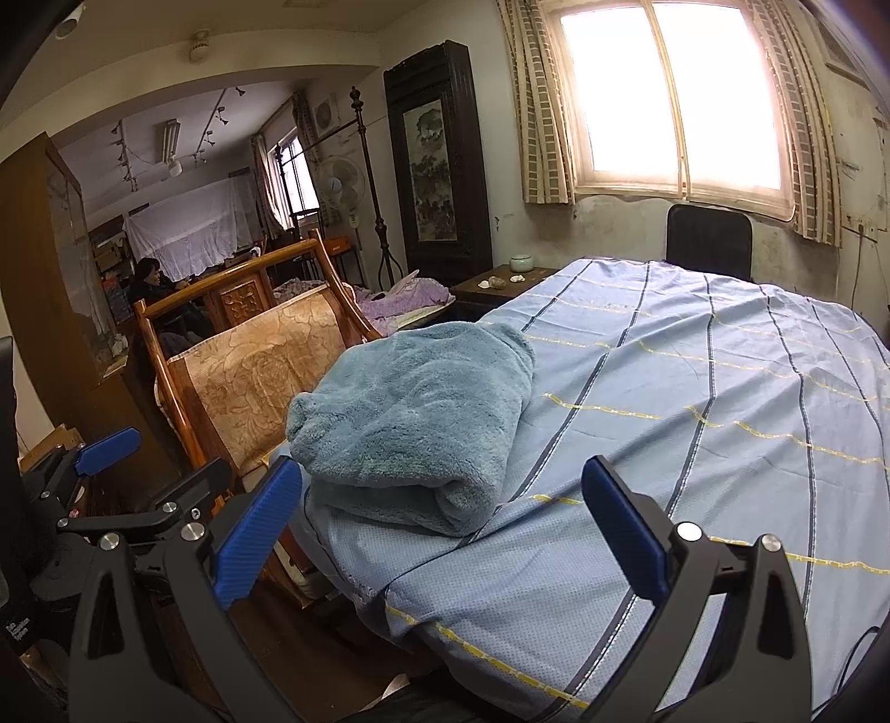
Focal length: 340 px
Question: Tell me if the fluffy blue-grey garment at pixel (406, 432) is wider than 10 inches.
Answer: No.

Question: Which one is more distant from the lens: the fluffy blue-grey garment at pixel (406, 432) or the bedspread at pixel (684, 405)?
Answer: The bedspread.

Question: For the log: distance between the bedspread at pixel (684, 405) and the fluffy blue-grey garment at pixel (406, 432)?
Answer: 12.5 inches.

